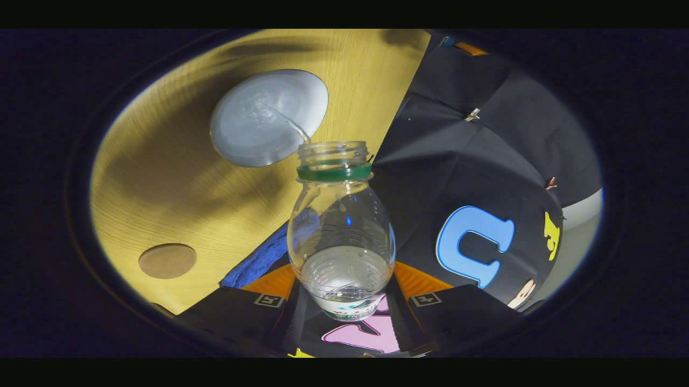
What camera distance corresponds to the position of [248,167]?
177mm

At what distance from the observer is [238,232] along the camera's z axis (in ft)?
0.76

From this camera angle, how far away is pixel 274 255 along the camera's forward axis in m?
0.37

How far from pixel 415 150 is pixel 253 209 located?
1.977 feet

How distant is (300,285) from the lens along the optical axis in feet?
0.32

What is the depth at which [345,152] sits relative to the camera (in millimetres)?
76

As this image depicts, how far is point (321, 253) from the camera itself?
86 mm

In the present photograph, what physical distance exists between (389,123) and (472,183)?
1.304 ft

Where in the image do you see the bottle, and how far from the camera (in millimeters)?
(341, 231), 85 millimeters

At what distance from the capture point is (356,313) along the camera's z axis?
0.341 ft

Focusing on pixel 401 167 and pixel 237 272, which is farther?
pixel 401 167

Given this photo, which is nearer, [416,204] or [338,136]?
[338,136]

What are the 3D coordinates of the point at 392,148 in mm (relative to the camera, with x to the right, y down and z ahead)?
(195, -271, 614)

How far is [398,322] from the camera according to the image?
2.66 inches

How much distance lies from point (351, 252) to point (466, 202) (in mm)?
576

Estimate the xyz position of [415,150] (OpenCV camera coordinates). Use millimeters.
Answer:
(283, -253, 569)

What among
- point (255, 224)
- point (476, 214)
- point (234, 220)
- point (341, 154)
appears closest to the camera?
point (341, 154)

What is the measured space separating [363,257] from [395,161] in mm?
606
